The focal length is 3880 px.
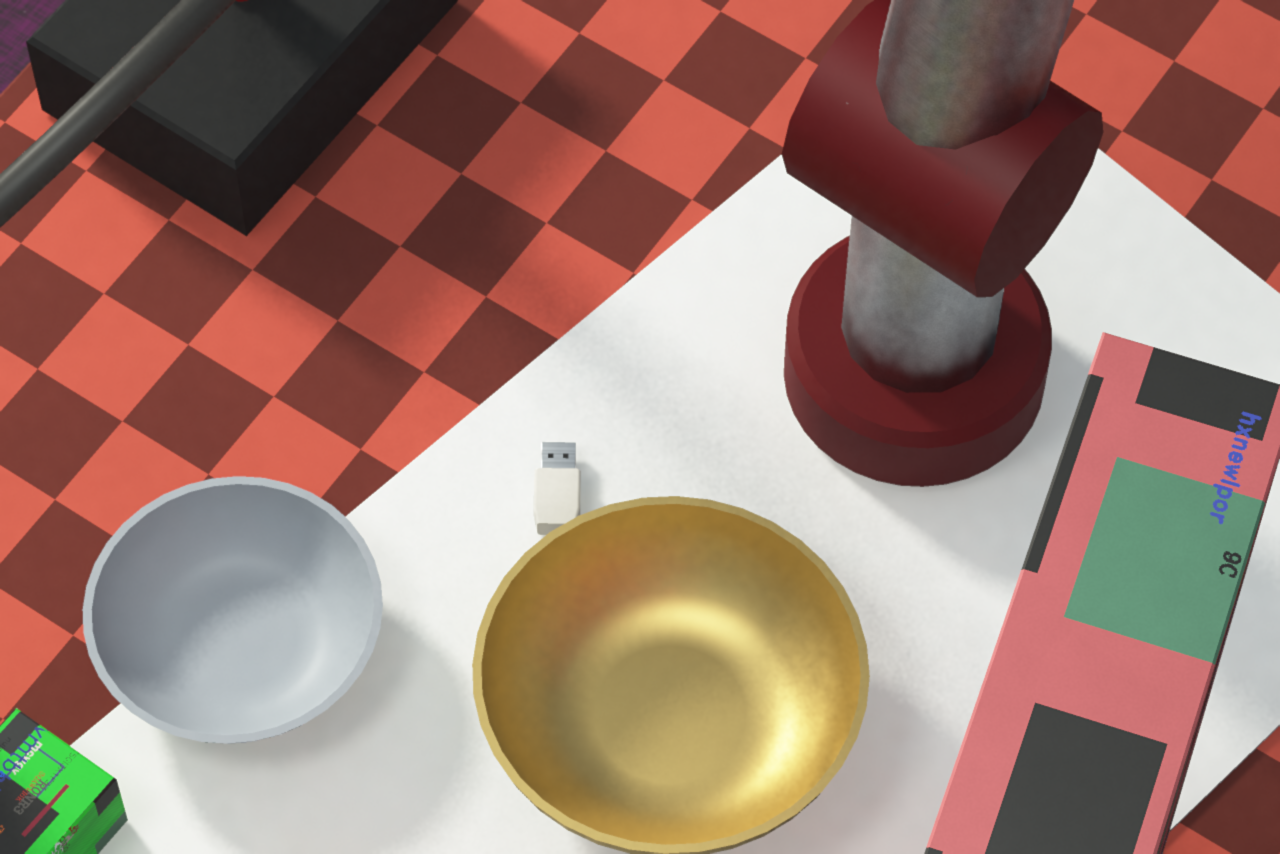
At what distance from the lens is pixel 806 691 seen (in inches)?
50.91

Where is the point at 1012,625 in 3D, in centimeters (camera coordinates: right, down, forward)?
(9.5, 5.0, 98.6)

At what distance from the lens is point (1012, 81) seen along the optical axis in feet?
3.873

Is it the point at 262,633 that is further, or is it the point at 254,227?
the point at 254,227

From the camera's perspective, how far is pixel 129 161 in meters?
1.408

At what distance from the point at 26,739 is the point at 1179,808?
1.243ft

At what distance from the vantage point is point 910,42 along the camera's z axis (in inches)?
46.50

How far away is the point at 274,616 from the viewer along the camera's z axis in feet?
4.313

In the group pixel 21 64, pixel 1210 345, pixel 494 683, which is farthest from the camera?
pixel 21 64

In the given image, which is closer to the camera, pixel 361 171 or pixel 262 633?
pixel 262 633

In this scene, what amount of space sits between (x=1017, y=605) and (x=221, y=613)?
404mm

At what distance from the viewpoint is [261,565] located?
1.323 metres

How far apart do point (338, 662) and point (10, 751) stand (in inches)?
4.49

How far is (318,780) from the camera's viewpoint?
1289mm

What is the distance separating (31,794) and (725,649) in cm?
23.6

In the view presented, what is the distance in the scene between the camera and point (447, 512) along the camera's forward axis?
4.394 ft

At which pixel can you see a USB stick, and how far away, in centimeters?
[556, 487], 133.3 centimeters

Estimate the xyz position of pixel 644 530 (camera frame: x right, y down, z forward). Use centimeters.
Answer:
(0.2, 3.5, 130.6)
